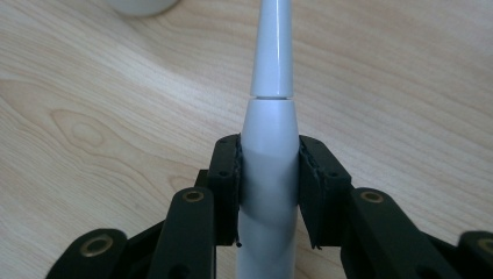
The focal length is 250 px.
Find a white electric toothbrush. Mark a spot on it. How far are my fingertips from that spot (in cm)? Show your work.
Where the fingertips would meet: at (265, 158), depth: about 11.2 cm
White electric toothbrush: at (269, 134), depth: about 9.1 cm
Forward = object depth - fingertip depth = 9.1 - 11.2 = -2.1 cm
Right of the fingertips: about -0.1 cm
Down from the fingertips: about -1.0 cm
Distance = sqrt(forward^2 + right^2 + down^2) = sqrt((-2.1)^2 + (-0.1)^2 + (-1.0)^2) = 2.3 cm
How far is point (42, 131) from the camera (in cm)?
17.3
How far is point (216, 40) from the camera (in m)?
0.172
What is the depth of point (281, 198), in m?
0.093
